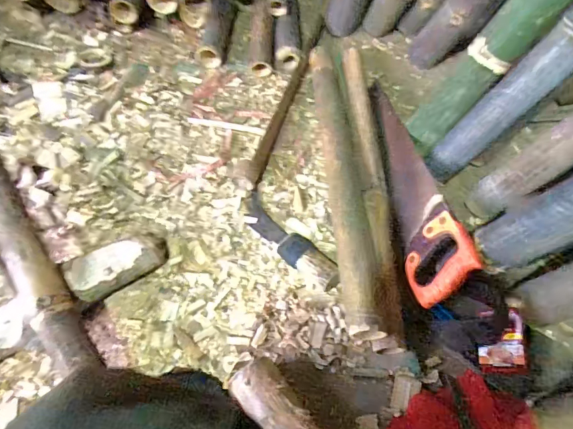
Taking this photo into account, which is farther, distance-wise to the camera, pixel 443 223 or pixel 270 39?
pixel 270 39

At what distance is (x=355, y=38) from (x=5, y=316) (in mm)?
911

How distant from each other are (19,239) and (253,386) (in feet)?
1.267

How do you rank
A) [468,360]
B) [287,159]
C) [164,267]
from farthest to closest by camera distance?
[287,159], [164,267], [468,360]

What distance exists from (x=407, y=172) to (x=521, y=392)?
377 millimetres

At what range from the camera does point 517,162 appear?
0.638 meters

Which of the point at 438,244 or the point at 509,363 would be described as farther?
the point at 438,244

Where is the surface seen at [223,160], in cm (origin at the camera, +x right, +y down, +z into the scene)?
(-12.4, -10.8, 81.0)

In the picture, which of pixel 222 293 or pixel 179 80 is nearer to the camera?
pixel 222 293

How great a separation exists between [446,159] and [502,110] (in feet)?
0.396

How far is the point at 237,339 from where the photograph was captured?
634mm

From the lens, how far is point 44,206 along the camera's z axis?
749mm

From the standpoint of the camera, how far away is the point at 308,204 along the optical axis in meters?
0.752

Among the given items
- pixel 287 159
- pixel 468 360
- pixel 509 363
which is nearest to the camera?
pixel 509 363

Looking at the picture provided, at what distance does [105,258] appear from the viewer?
62.3 centimetres

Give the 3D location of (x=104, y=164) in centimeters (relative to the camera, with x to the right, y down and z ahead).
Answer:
(-35.1, -9.6, 79.5)

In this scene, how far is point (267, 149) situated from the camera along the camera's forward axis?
2.562ft

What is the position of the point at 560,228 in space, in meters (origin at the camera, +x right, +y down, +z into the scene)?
(0.332, 0.017, 0.491)

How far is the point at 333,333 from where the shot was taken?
0.630 meters

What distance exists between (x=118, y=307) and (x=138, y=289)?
0.128ft

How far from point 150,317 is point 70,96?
1.704 feet

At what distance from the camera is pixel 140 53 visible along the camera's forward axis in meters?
0.960

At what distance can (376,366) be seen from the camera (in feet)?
1.996
